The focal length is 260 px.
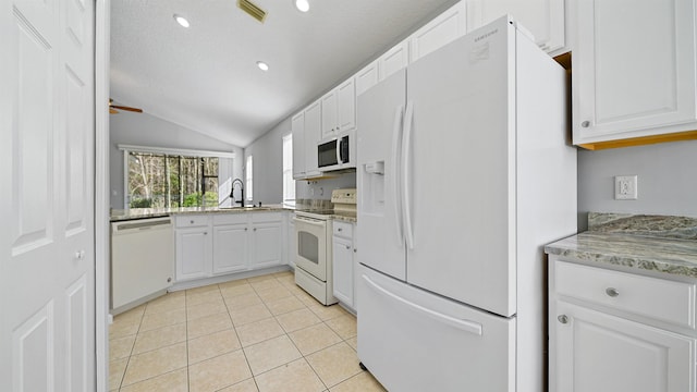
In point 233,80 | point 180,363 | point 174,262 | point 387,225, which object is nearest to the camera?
point 387,225

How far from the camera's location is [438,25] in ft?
5.65

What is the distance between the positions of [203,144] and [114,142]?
1996mm

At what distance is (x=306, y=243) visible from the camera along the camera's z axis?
2.98m

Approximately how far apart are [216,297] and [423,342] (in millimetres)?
2517

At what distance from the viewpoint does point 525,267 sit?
39.5 inches

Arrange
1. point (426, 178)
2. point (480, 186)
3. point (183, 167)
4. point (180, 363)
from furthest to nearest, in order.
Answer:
point (183, 167) → point (180, 363) → point (426, 178) → point (480, 186)

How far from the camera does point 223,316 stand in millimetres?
2453

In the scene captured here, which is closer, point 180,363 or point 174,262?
point 180,363

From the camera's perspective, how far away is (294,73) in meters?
3.48

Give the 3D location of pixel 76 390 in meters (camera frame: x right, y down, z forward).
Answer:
(-1.09, 0.78, 1.04)

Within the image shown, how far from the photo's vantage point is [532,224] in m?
1.04

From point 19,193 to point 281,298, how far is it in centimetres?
243

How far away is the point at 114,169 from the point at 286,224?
596cm

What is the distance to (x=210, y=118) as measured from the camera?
6.24 m

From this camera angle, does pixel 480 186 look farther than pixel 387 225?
No

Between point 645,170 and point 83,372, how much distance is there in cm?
274

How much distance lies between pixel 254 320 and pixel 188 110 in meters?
5.65

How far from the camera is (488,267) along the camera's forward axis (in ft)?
3.22

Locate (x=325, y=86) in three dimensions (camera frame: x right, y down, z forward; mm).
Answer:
(-342, -1599, 3777)

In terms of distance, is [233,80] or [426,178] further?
[233,80]

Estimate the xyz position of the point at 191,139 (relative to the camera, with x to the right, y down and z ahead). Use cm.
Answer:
(-465, -166, 763)

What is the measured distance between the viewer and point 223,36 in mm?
2980
